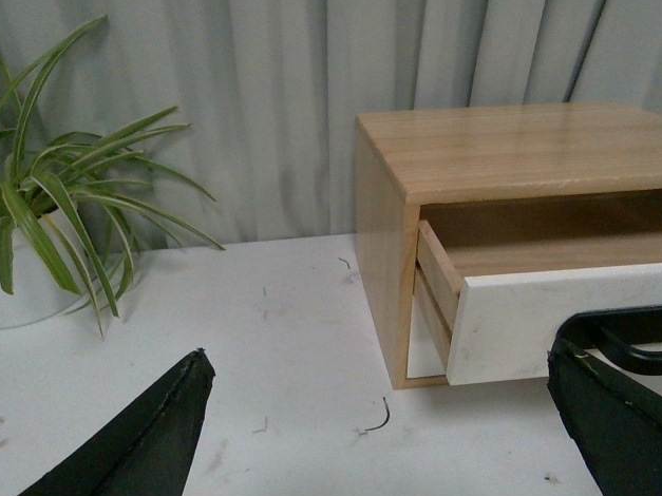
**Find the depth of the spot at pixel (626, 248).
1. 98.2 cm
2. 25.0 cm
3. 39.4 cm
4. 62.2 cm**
3

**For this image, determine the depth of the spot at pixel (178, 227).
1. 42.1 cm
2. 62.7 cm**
2

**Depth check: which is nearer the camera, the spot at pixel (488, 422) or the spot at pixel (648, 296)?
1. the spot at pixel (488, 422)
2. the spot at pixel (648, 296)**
2

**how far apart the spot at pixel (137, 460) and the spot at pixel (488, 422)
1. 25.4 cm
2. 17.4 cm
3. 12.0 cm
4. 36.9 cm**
4

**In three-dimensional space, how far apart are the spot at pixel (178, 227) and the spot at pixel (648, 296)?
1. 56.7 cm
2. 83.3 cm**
1

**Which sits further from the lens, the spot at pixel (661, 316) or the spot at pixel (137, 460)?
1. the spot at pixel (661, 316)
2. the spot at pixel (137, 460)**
1

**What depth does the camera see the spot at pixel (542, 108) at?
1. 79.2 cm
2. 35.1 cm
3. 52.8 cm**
3

